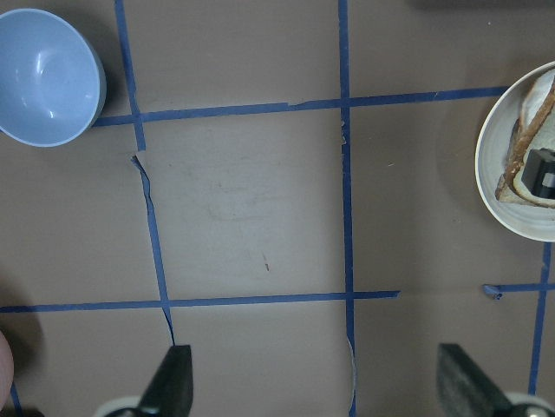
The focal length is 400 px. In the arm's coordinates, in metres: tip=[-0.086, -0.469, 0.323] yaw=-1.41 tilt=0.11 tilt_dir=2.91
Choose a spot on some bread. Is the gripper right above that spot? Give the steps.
Bread: at (534, 126)
Going straight down, the gripper lands at: (302, 199)
Offset right in the picture ≈ 0.235 m
Offset up in the picture ≈ 0.080 m
Picture right, in the arm's axes = (cos(yaw), sin(yaw)) = (cos(-1.41), sin(-1.41)) = (0.160, -0.987)
Picture up, in the arm's axes = (-sin(yaw), cos(yaw)) = (0.987, 0.160)
Move = offset right · picture right + offset up · picture up = 0.235 · (0.160, -0.987) + 0.080 · (0.987, 0.160) = (0.117, -0.219) m
New position = tip + move = (-0.086, -0.469) + (0.117, -0.219) = (0.031, -0.688) m
Length of the move = √(0.117² + (-0.219)²) = 0.248 m
Lined up (within 0.02 m)? 0.248 ≥ 0.02, so no
